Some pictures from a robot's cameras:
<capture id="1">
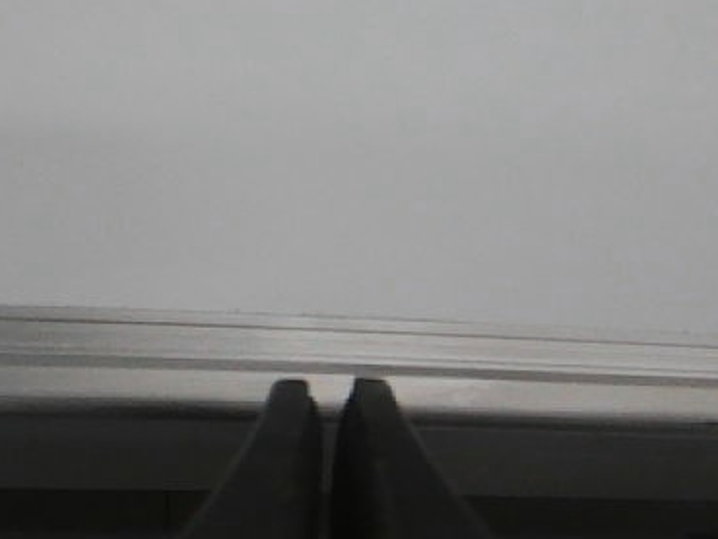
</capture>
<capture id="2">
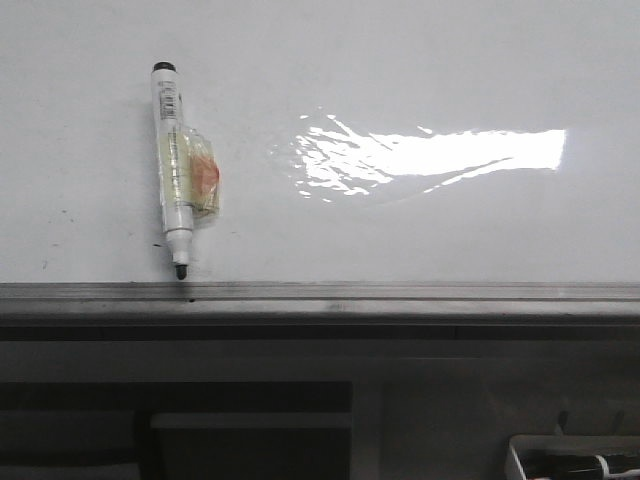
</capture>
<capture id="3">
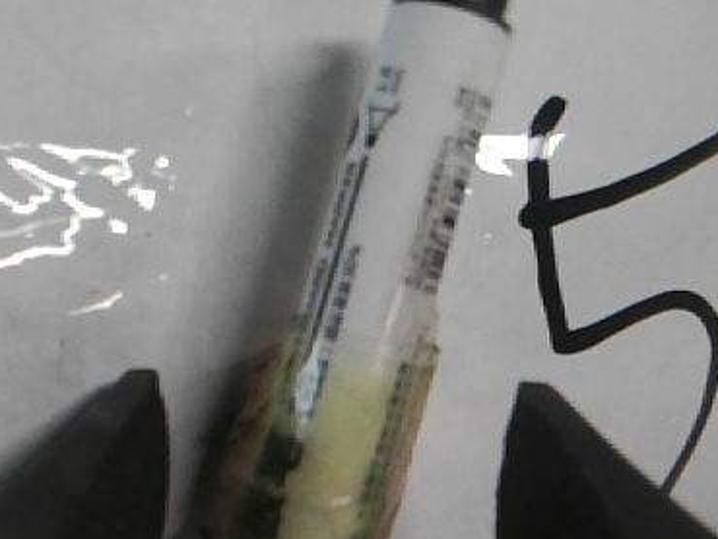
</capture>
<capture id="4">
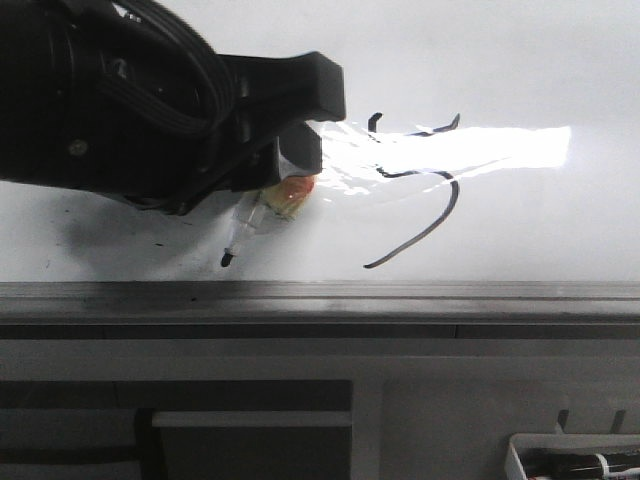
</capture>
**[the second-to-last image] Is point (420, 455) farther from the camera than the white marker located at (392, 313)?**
yep

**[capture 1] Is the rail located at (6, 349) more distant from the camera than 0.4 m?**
nope

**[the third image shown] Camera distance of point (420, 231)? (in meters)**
0.112 m

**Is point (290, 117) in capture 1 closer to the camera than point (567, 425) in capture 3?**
nope

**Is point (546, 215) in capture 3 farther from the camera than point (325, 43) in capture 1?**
nope

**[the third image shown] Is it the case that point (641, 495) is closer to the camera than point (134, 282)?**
yep

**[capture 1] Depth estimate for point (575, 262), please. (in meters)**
0.200 m

